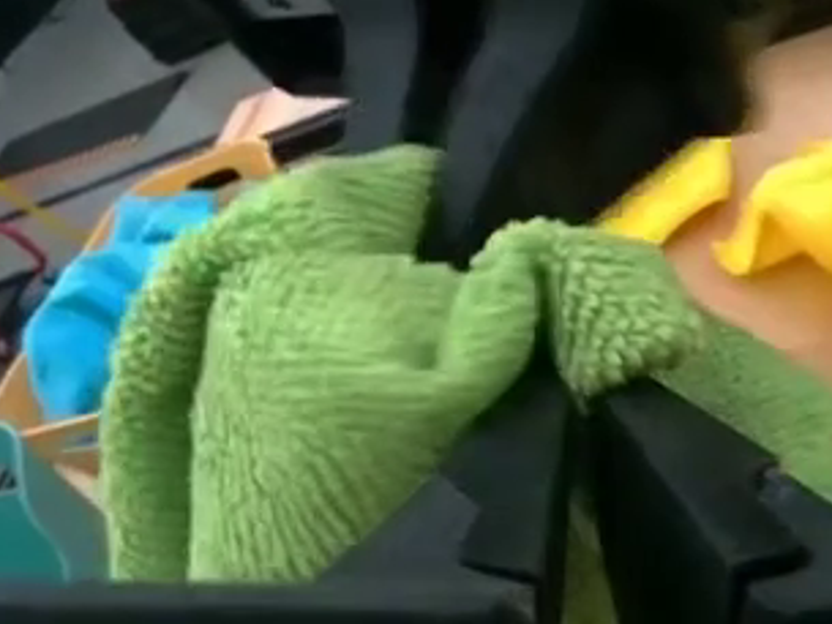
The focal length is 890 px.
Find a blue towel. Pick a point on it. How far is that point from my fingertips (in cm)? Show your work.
Where the fingertips would meet: at (579, 413), depth ≈ 11.0 cm
Blue towel: at (75, 322), depth ≈ 48.3 cm
Ahead = object depth - fingertip depth = 48.3 - 11.0 = 37.3 cm
Right of the fingertips ≈ -24.2 cm
Down from the fingertips ≈ 1.6 cm
Straight-line distance = √(ahead² + right² + down²) = √(37.3² + (-24.2)² + 1.6²) = 44.5 cm
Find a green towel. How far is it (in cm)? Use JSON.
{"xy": [317, 355], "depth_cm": 10.3}
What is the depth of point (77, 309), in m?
0.489
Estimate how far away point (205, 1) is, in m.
0.208
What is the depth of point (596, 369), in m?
0.094
